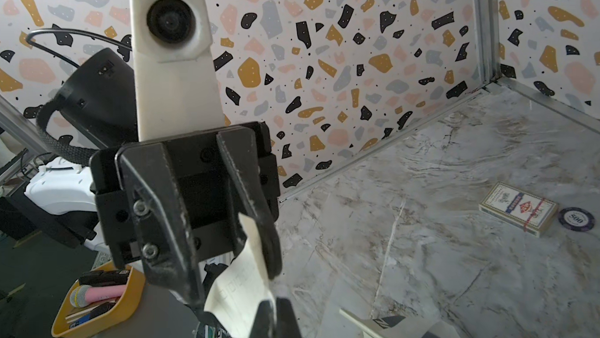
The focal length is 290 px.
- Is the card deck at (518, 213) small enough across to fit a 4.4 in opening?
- yes
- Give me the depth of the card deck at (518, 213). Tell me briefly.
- The depth is 18.9 in.
